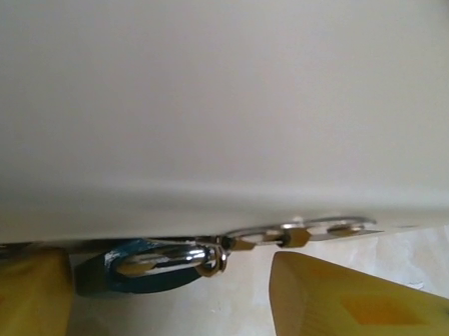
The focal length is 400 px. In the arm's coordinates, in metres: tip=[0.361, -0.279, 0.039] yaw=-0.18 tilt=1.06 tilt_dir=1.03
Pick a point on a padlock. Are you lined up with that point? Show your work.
Padlock: at (126, 273)
Where the gripper would land if it went straight down: (171, 270)
Offset right in the picture: about -0.012 m
Offset up in the picture: about -0.001 m
Picture right, in the arm's axes = (cos(yaw), sin(yaw)) = (cos(-0.18), sin(-0.18)) = (0.984, -0.179)
Picture up, in the arm's axes = (-sin(yaw), cos(yaw)) = (0.179, 0.984)
Move = offset right * picture right + offset up * picture up = -0.012 * (0.984, -0.179) + (-0.001) * (0.179, 0.984) = (-0.012, 0.001) m
Target = tip + move = (0.361, -0.279) + (-0.012, 0.001) = (0.349, -0.278) m
Length of the move = sqrt((-0.012)^2 + 0.001^2) = 0.012 m
Lined up (within 0.02 m)? 0.012 < 0.02, so yes
